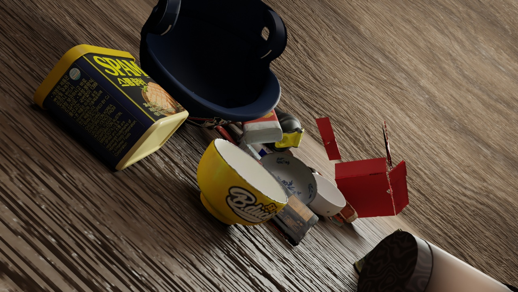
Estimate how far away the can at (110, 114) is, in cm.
40.6
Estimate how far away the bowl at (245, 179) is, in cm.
45.5
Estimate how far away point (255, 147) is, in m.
0.839
